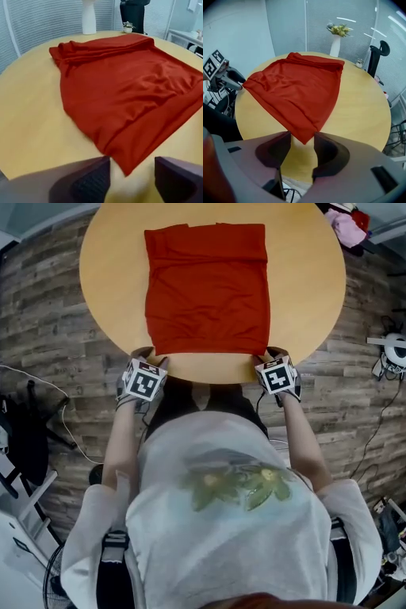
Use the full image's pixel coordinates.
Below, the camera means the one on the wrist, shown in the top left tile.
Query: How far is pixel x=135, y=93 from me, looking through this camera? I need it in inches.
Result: ~7.1in
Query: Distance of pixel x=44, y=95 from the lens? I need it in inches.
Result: ~8.8in
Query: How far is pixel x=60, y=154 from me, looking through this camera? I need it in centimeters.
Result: ~13.1cm
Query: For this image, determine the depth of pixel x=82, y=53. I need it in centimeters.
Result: ~30.6cm
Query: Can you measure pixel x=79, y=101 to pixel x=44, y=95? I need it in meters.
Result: ~0.093m
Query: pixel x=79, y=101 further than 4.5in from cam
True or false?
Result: True
